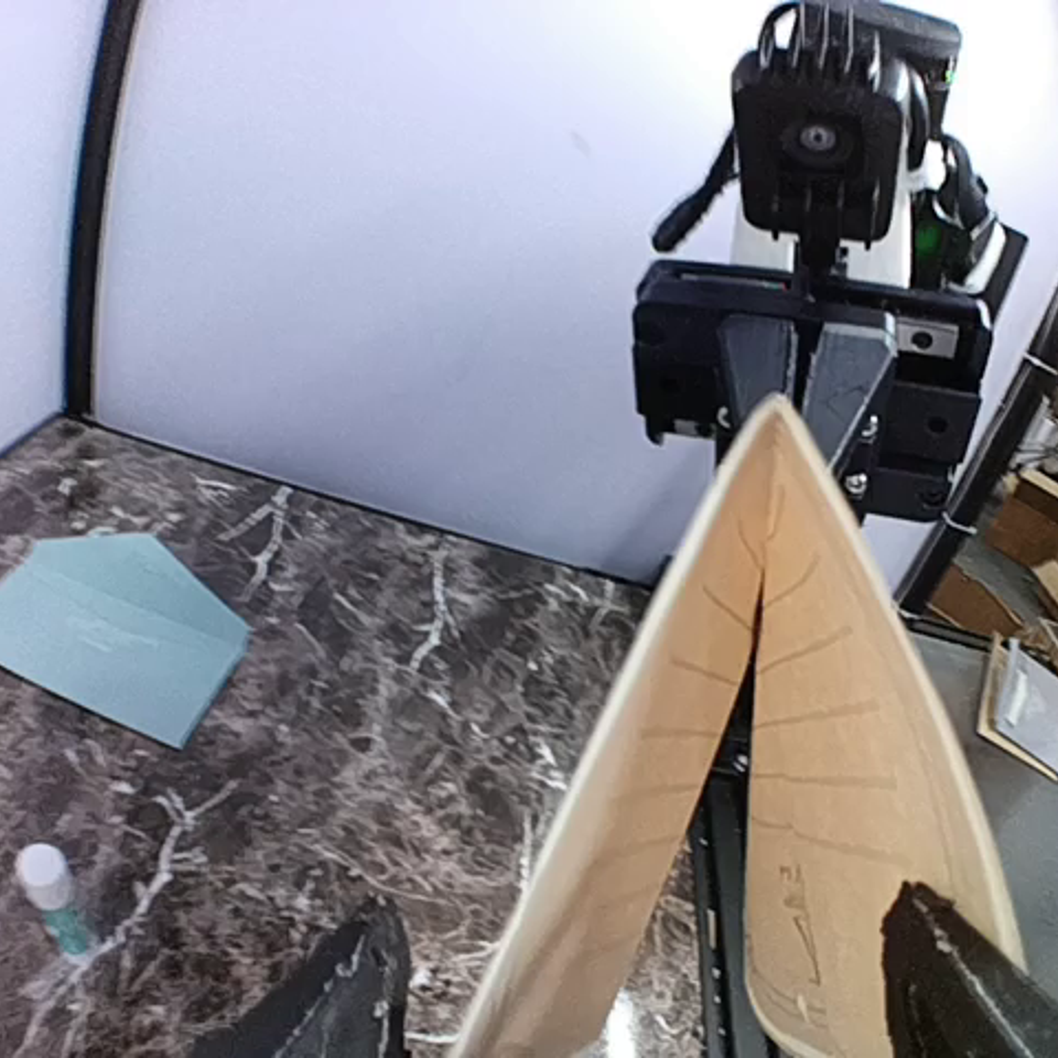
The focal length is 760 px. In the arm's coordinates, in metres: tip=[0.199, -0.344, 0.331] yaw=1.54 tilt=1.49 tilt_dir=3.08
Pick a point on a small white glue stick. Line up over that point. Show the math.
Small white glue stick: pixel (42, 882)
Where the gripper would land: below the image
Gap right in the image ≈ -0.199 m
Gap up in the image ≈ 0.077 m
Image right, in the arm's axes = (cos(yaw), sin(yaw)) = (cos(1.54), sin(1.54)) = (0.031, 1.000)
Image up, in the arm's axes = (-sin(yaw), cos(yaw)) = (-1.000, 0.031)
Move = gap right × image right + gap up × image up = -0.199 × (0.031, 1.000) + 0.077 × (-1.000, 0.031) = (-0.083, -0.197) m
Target = tip + move = (0.199, -0.344) + (-0.083, -0.197) = (0.116, -0.541) m
Length of the move = √((-0.083)² + (-0.197)²) = 0.214 m
Already lined up (within 0.02 m)? 0.214 ≥ 0.02, so no
